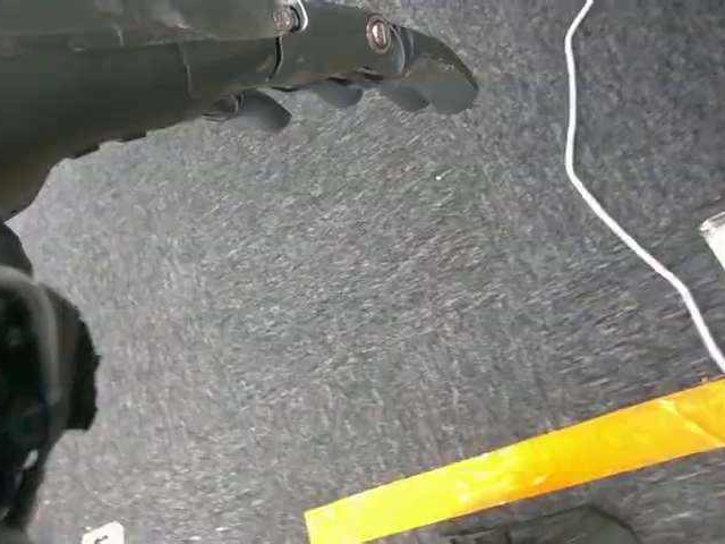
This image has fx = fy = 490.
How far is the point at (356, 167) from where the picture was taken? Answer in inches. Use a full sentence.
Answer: The estimated depth of the point at (356, 167) from the camera is 31.9 in.
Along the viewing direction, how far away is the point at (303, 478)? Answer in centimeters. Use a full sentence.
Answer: The z-distance from the camera to the point at (303, 478) is 78.5 cm.
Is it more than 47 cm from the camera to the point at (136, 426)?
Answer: Yes.
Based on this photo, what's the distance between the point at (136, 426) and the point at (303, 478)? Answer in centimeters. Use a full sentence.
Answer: The distance separating the point at (136, 426) and the point at (303, 478) is roughly 46.1 cm.
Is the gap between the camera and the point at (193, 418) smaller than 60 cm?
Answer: No.
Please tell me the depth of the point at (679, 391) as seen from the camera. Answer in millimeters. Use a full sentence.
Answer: The camera sees the point at (679, 391) at a depth of 521 mm.
